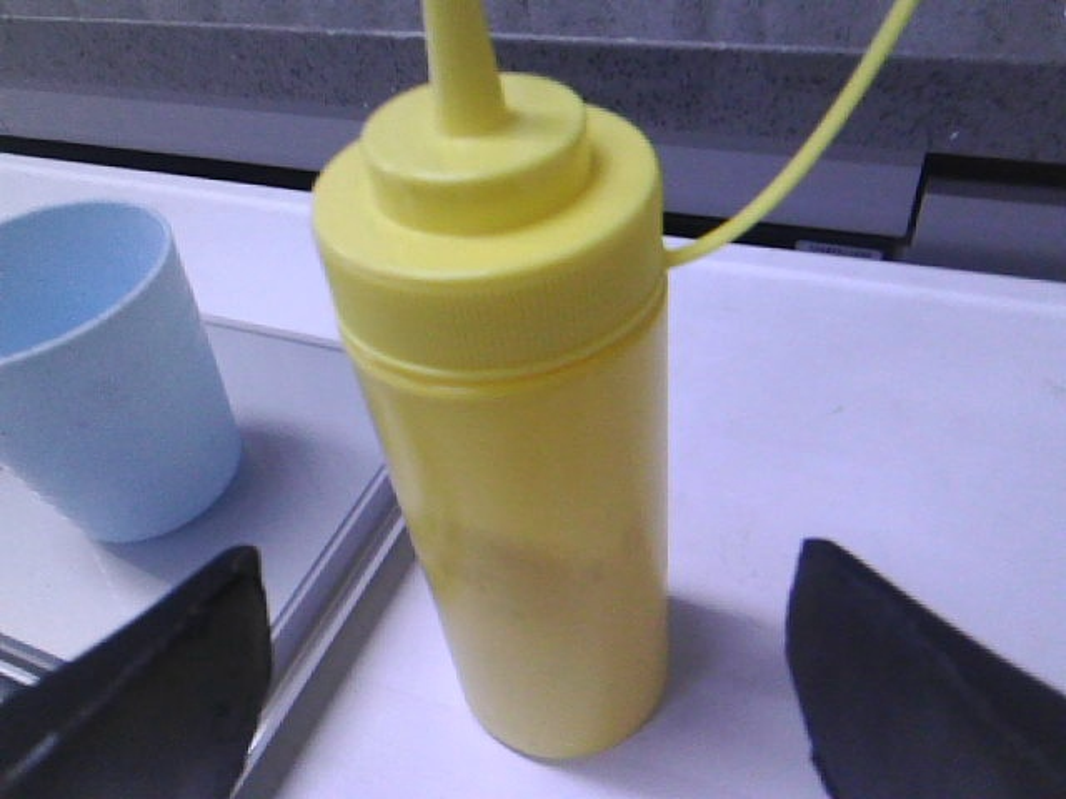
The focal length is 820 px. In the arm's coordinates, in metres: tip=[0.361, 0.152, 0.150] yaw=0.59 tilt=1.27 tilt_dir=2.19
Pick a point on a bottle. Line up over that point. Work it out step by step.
Bottle: pixel (490, 215)
Going straight down, the gripper lands: below the picture
Error right in the picture: about -0.004 m
Error up in the picture: about 0.043 m
Picture right, in the arm's axes = (cos(yaw), sin(yaw)) = (cos(0.59), sin(0.59)) = (0.831, 0.556)
Picture up, in the arm's axes = (-sin(yaw), cos(yaw)) = (-0.556, 0.831)
Move = error right * picture right + error up * picture up = -0.004 * (0.831, 0.556) + 0.043 * (-0.556, 0.831) = (-0.027, 0.034) m
New position = tip + move = (0.361, 0.152) + (-0.027, 0.034) = (0.334, 0.186) m
Length of the move = sqrt((-0.027)^2 + 0.034^2) = 0.043 m
Lined up already (within 0.02 m)? 0.043 >= 0.02, so no
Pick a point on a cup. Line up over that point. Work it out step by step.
Cup: pixel (117, 416)
Going straight down, the gripper lands: below the picture
Error right in the picture: about -0.115 m
Error up in the picture: about 0.093 m
Picture right, in the arm's axes = (cos(yaw), sin(yaw)) = (cos(0.59), sin(0.59)) = (0.831, 0.556)
Picture up, in the arm's axes = (-sin(yaw), cos(yaw)) = (-0.556, 0.831)
Move = error right * picture right + error up * picture up = -0.115 * (0.831, 0.556) + 0.093 * (-0.556, 0.831) = (-0.147, 0.013) m
New position = tip + move = (0.361, 0.152) + (-0.147, 0.013) = (0.214, 0.165) m
Length of the move = sqrt((-0.147)^2 + 0.013^2) = 0.148 m
Lined up already (within 0.02 m)? 0.148 >= 0.02, so no
